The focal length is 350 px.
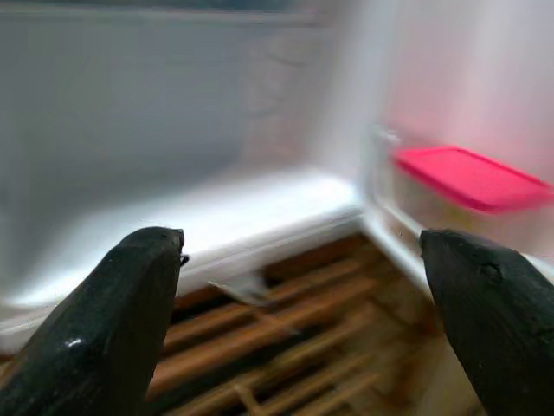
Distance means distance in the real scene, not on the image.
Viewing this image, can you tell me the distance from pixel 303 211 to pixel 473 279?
1.054ft

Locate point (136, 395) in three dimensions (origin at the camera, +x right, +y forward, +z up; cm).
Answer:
(-2.7, 6.9, -3.8)

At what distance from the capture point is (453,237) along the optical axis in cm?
8.5

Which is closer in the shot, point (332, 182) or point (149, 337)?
point (149, 337)

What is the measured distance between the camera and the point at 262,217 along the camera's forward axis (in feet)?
1.258

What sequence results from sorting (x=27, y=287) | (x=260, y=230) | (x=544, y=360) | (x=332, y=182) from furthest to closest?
(x=332, y=182) > (x=260, y=230) > (x=27, y=287) > (x=544, y=360)

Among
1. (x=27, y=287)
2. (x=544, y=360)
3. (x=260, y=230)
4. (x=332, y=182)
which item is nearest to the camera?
(x=544, y=360)

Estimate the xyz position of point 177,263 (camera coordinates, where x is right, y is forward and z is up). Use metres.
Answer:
(-0.027, 0.095, -0.016)

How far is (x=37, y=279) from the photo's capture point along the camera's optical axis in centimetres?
27.7

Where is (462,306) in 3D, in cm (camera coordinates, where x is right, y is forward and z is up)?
(4.2, 7.8, -2.3)

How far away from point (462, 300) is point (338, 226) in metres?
0.291

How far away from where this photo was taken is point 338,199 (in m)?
0.415

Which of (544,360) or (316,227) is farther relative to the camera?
(316,227)

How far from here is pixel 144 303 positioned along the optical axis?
0.071 m

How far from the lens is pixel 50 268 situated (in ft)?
0.951

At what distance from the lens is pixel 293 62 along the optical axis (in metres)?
0.452

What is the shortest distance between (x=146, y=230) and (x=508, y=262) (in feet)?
0.268

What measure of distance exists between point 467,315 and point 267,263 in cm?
26.5

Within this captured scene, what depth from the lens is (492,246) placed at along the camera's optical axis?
2.97 inches

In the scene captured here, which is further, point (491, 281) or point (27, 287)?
point (27, 287)

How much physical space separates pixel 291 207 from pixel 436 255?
1.027ft

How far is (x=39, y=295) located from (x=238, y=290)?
15.6 cm

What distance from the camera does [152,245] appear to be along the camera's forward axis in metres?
0.080
